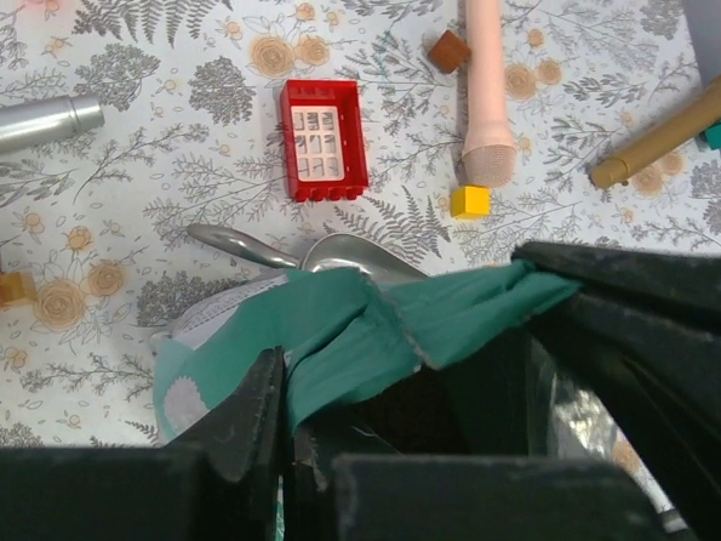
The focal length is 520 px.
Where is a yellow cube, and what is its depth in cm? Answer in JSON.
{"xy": [470, 199], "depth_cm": 48.5}
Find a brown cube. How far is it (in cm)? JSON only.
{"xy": [450, 53], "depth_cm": 49.7}
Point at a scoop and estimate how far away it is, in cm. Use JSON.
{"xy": [342, 249], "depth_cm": 45.5}
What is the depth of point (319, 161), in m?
0.478
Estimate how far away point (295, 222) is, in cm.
47.0
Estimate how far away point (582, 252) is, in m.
0.096
